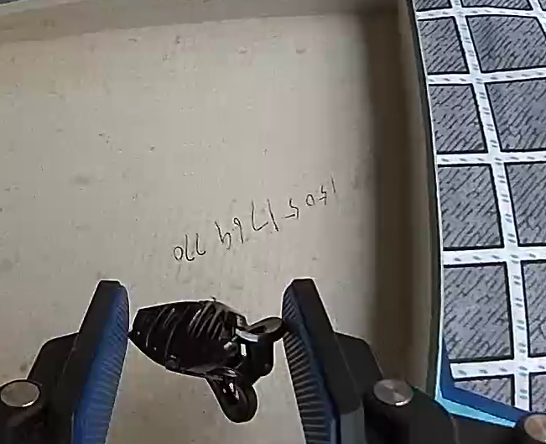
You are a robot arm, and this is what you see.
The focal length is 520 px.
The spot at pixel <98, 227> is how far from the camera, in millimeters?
Roughly 198 millimetres.
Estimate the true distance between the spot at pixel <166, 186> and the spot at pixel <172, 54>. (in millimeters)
Roughly 72 millimetres.
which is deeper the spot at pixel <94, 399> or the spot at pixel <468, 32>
The spot at pixel <468, 32>.
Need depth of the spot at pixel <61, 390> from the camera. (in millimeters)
Roughly 75 millimetres.
